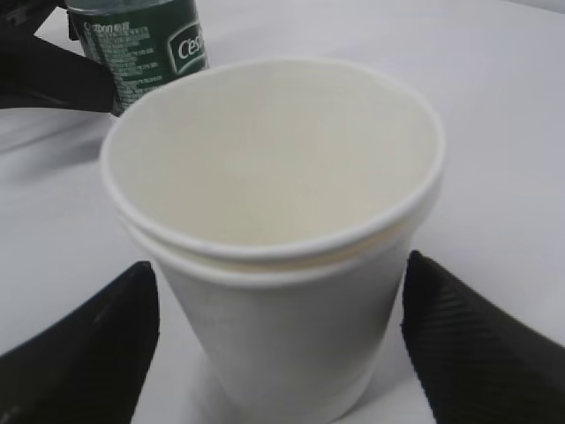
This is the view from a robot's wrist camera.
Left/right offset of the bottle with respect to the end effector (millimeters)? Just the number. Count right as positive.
-69
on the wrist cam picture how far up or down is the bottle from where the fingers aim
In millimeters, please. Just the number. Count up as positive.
51
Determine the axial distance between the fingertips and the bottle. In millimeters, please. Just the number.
154
